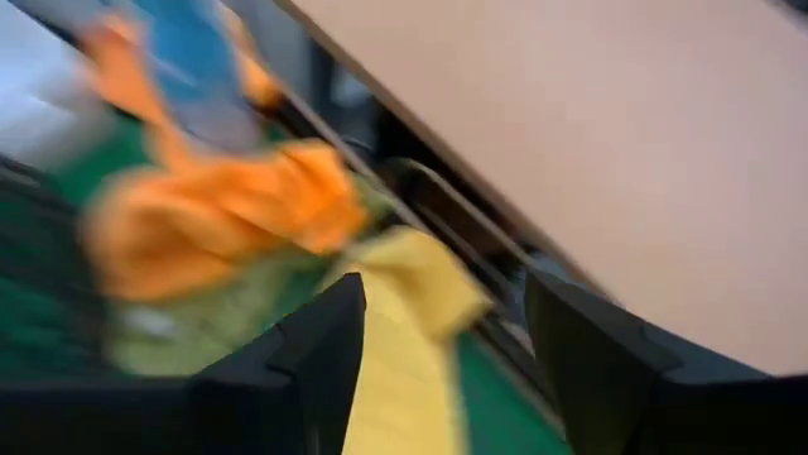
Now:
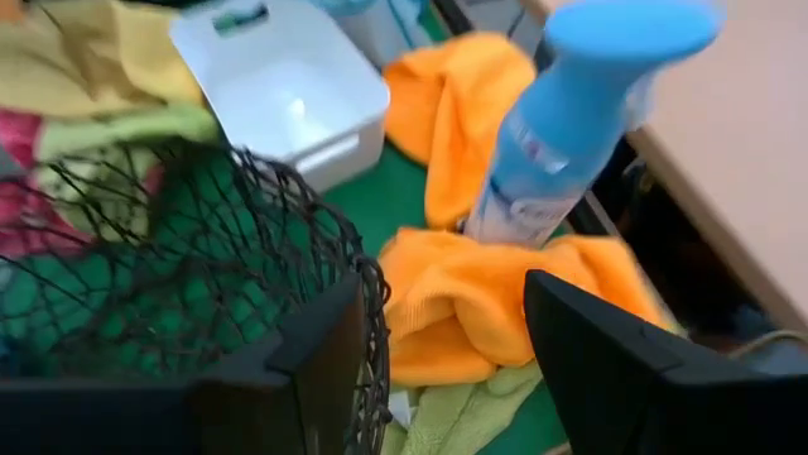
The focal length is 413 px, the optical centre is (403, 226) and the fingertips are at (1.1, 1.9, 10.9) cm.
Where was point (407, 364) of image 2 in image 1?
[144, 281]
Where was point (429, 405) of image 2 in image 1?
[182, 311]
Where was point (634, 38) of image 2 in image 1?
out of view
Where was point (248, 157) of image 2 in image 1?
out of view
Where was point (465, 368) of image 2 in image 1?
[198, 270]
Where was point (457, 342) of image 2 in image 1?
[185, 250]
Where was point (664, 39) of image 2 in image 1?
out of view
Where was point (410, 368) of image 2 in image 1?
[149, 283]
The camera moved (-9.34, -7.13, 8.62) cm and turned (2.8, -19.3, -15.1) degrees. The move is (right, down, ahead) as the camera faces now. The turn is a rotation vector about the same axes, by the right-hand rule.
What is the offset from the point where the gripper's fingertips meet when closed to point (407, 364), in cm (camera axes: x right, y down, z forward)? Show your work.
Match in image 1: (144, 281)
Lens distortion: small
Without the rotation = (144, 281) rotated by (-2.8, 19.3, 15.1) degrees = (301, 249)
Disparity in y = 249 - 364 = -115 px
Pixels from centre = 249 - 226 = 23 px
Depth = (focal length * move down - pixels from centre * move ahead) / disparity = (413 * (-7.13) - 23 * 8.62) / (-115) = (-2944.69 - 198.26) / (-115) = -3142.95 / (-115) = 27.3 cm
Right of the camera = (x - centre x) * depth / focal length = (407 - 403) * 27.3 / 413 = 0.3 cm
Down from the camera = (y - centre y) * depth / focal length = (364 - 226) * 27.3 / 413 = 9.1 cm
Offset = (right, down, depth) - fingertips = (0.3, 9.1, 27.3) - (1.1, 1.9, 10.9) = (-0.8, 7.2, 16.4) cm
Between the fingers? no
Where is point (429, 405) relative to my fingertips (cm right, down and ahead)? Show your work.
Match in image 1: (182, 311)
Lens distortion: small
Without the rotation = (182, 311) rotated by (-2.8, 19.3, 15.1) degrees = (322, 284)
Disparity in y = 284 - 405 = -121 px
Pixels from centre = 284 - 226 = 58 px
Depth = (focal length * move down - pixels from centre * move ahead) / disparity = (413 * (-7.13) - 58 * 8.62) / (-121) = (-2944.69 - 499.96) / (-121) = -3444.65 / (-121) = 28.5 cm
Right of the camera = (x - centre x) * depth / focal length = (429 - 403) * 28.5 / 413 = 1.8 cm
Down from the camera = (y - centre y) * depth / focal length = (405 - 226) * 28.5 / 413 = 12.4 cm
Offset = (right, down, depth) - fingertips = (1.8, 12.4, 28.5) - (1.1, 1.9, 10.9) = (0.7, 10.5, 17.6) cm
Between the fingers? no
